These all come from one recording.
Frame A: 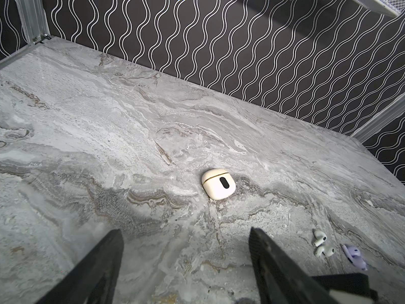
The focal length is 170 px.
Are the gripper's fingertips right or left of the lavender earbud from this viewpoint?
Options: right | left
left
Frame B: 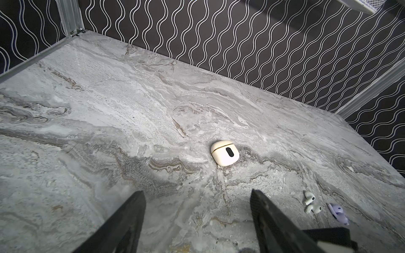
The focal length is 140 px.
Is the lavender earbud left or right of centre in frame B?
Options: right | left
right
